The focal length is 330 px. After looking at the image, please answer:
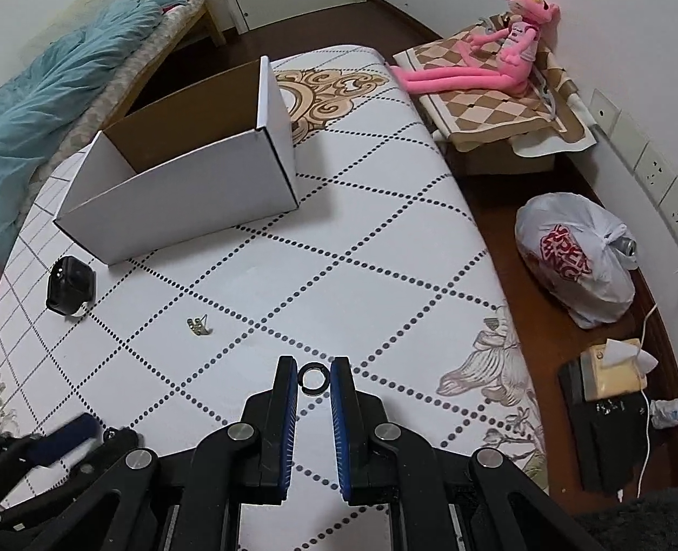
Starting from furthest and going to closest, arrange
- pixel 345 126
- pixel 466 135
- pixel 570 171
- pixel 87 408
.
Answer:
pixel 570 171
pixel 466 135
pixel 345 126
pixel 87 408

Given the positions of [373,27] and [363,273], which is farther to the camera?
[373,27]

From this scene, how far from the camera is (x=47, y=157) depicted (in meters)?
0.43

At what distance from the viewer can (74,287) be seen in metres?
0.21

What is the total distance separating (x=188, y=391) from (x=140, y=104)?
203.1 centimetres

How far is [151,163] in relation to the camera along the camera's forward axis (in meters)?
0.29

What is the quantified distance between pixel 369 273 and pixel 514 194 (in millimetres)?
707

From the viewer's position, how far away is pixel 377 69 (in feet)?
1.02

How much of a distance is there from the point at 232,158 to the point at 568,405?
641 mm

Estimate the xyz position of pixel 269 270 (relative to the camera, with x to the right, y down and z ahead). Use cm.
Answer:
(-4.3, -0.3, 20.4)

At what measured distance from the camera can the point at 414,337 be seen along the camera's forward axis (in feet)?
0.55

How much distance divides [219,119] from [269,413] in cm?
27.3

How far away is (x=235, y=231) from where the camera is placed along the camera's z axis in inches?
8.94

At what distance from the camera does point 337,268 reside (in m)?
0.20

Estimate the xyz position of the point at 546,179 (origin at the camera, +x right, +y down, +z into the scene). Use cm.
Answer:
(54.6, -25.1, 72.5)

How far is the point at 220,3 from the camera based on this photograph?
157.6 centimetres

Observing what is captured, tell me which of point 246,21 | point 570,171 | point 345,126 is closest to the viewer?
point 345,126

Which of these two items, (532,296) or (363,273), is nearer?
(363,273)

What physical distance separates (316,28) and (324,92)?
1804mm

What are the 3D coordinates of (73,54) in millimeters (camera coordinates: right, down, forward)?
(-743, -654, 565)

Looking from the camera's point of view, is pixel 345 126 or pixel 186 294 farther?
pixel 345 126

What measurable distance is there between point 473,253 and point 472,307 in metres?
0.04

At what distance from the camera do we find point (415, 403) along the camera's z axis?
0.15 metres
